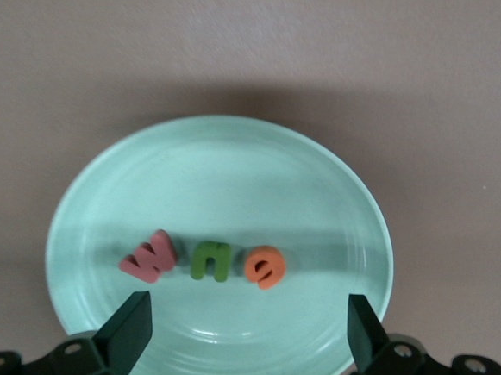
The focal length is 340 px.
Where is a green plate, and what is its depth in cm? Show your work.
Position in the image: (213, 170)
Edge pixels: (46, 250), (391, 250)
Span in pixels = 391 - 46 = 345 px
Actual span ~ 18.9 cm
Distance from the camera = focal length * actual span / span in pixels = 340 * 18.9 / 345 = 18.6 cm
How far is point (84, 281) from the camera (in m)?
0.199
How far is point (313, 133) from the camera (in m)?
0.196
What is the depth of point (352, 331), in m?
0.139
